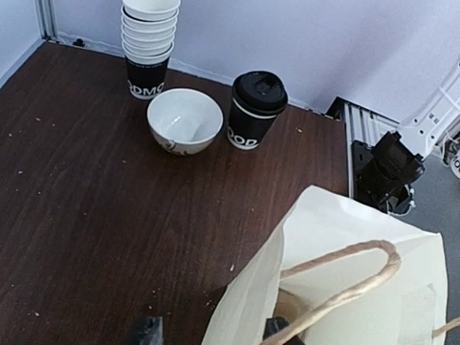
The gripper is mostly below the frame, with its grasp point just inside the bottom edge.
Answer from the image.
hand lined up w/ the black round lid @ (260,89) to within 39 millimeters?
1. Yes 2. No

2

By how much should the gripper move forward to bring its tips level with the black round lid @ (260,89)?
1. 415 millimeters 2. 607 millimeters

1

